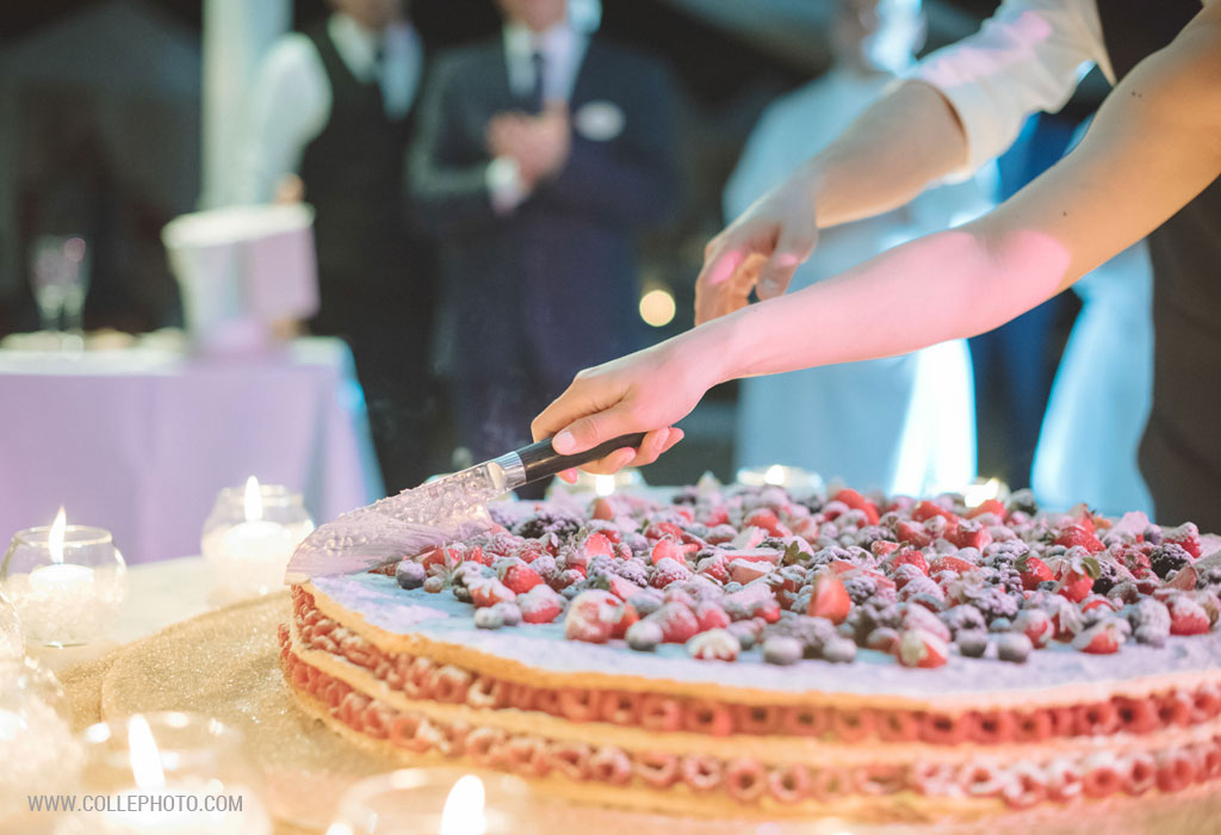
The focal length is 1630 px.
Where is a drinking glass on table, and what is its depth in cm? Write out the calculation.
Pixel: (60, 279)
Edges: (59, 235), (60, 328)
Span in pixels = √((60 - 59)² + (328 - 235)²) = 93 px
Actual span ≈ 16.8 cm
Depth = focal length · actual span / span in pixels = 1630 · 16.8 / 93 = 294.5 cm
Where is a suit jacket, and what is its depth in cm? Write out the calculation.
Pixel: (558, 228)
Edges: (540, 404), (592, 42)
Span in pixels = √((592 - 540)² + (404 - 42)²) = 366 px
Actual span ≈ 65.4 cm
Depth = focal length · actual span / span in pixels = 1630 · 65.4 / 366 = 291.3 cm
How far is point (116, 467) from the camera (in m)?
2.53
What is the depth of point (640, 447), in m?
1.53
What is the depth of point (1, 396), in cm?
247.6
